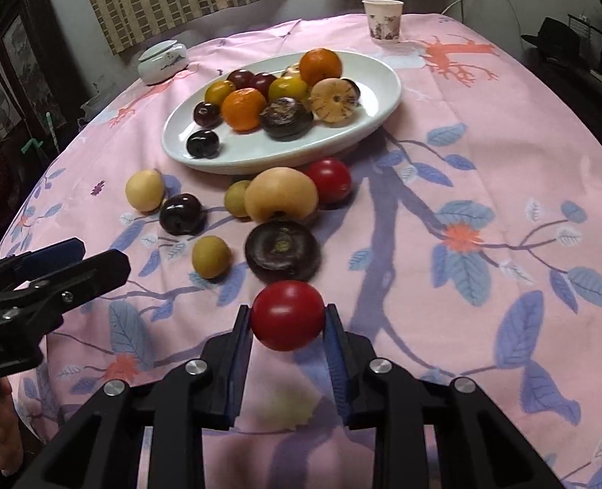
Operator: camera to pixel 460,402 distance pls
Robot: 57 mm.
Operator: camera to pixel 448,238 distance pls
Robot: 157 mm.
Operator: camera to pixel 120,116 distance pls
Robot: 452 mm.
Operator: camera to pixel 146,127 distance pls
Robot: 361 mm.
Operator: camera to pixel 197,92 distance pls
Robot: 312 mm.
Operator: camera to pixel 247,128 distance pls
Robot: 260 mm.
